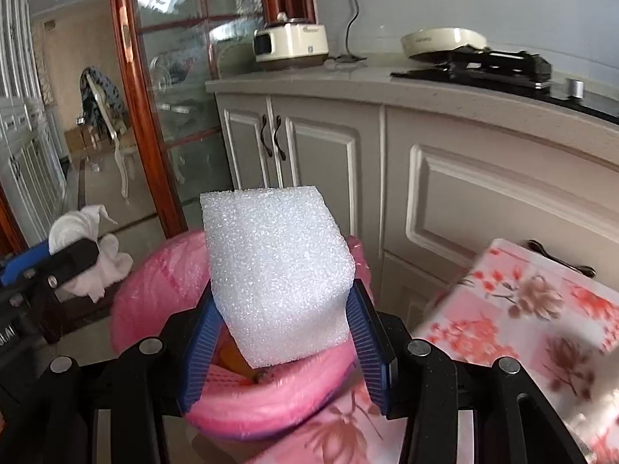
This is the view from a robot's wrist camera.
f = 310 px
the sponge width, estimated - 0.06 m.
the white plastic bag at x=112, y=266 z-depth - 0.18 m.
distance camera to the sponge - 0.12 m.
